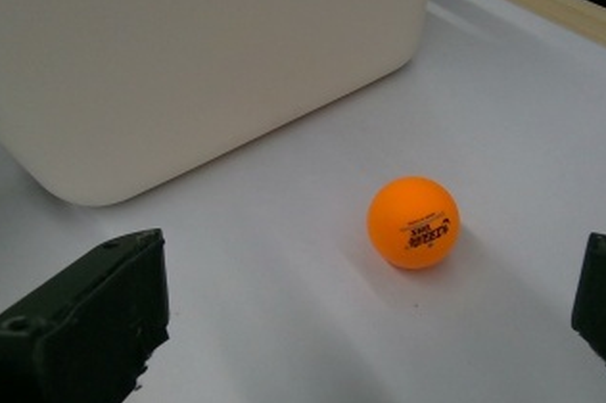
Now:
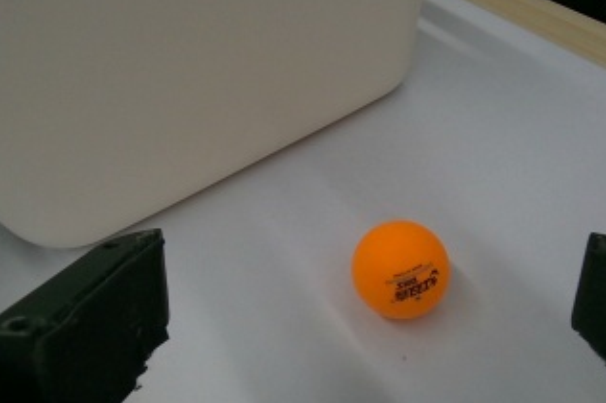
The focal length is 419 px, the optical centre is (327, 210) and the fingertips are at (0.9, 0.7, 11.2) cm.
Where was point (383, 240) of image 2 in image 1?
[398, 193]
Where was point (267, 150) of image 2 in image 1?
[283, 119]
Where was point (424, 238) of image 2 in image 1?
[436, 192]
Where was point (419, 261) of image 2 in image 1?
[431, 211]
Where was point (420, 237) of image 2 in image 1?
[433, 190]
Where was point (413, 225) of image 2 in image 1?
[426, 180]
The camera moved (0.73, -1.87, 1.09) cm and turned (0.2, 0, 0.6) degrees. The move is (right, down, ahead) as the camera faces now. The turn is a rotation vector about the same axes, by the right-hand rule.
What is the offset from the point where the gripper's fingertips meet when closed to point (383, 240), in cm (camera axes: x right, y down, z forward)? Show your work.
Same point in image 1: (398, 193)
Lens distortion: small
Without the rotation = (398, 193) rotated by (-0.2, 0, -0.6) degrees = (398, 194)
Parallax in y = 194 - 240 = -46 px
Pixels from centre = 194 - 210 = -16 px
Depth = (focal length * move down - pixels from centre * move ahead) / parallax = (419 * (-1.87) - (-16) * 1.09) / (-46) = (-783.53 - (-17.44)) / (-46) = -766.09 / (-46) = 16.7 cm
Right of the camera = (x - centre x) * depth / focal length = (383 - 327) * 16.7 / 419 = 2.2 cm
Down from the camera = (y - centre y) * depth / focal length = (240 - 210) * 16.7 / 419 = 1.2 cm
Offset = (right, down, depth) - fingertips = (2.2, 1.2, 16.7) - (0.9, 0.7, 11.2) = (1.3, 0.5, 5.5) cm
Is that point where the fingertips would close? no
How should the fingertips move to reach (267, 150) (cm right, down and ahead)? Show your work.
Same point in image 1: (283, 119)
Lens distortion: small
Without the rotation = (283, 119) rotated by (-0.2, 0, -0.6) degrees = (282, 121)
Parallax in y = 121 - 150 = -29 px
Pixels from centre = 121 - 210 = -89 px
Depth = (focal length * move down - pixels from centre * move ahead) / parallax = (419 * (-1.87) - (-89) * 1.09) / (-29) = (-783.53 - (-97.01)) / (-29) = -686.52 / (-29) = 23.7 cm
Right of the camera = (x - centre x) * depth / focal length = (267 - 327) * 23.7 / 419 = -3.4 cm
Down from the camera = (y - centre y) * depth / focal length = (150 - 210) * 23.7 / 419 = -3.4 cm
Offset = (right, down, depth) - fingertips = (-3.4, -3.4, 23.7) - (0.9, 0.7, 11.2) = (-4.3, -4.1, 12.5) cm
Is that point where the fingertips would close? no
